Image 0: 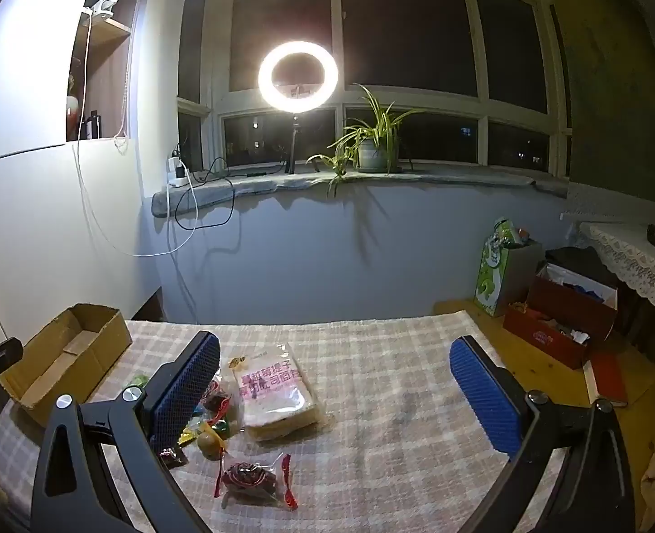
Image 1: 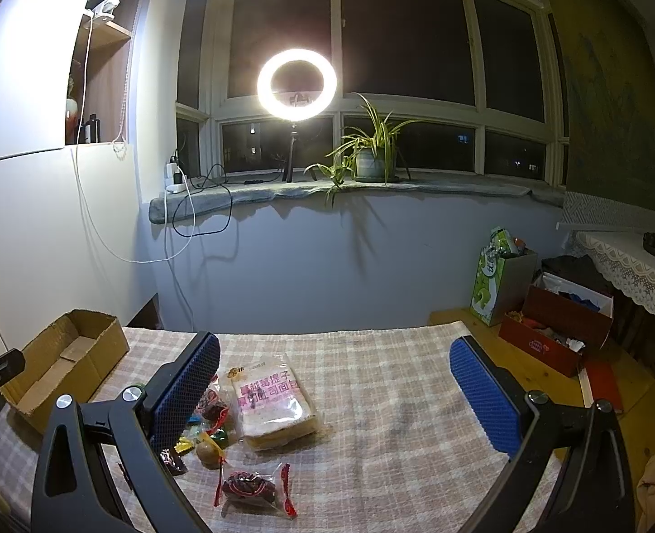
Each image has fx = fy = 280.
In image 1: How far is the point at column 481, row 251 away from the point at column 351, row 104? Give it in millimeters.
Roughly 1035 mm.
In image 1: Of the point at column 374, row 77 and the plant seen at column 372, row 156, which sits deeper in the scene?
The point at column 374, row 77.
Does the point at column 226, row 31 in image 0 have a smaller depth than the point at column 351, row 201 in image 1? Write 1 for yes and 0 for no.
0
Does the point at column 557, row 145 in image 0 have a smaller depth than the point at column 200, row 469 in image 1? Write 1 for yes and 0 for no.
0
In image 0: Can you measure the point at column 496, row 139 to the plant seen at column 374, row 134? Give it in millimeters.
Roughly 1236 mm.
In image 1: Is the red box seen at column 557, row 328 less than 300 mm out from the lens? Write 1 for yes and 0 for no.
0
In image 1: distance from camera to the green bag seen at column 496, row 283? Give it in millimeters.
Roughly 770 mm.
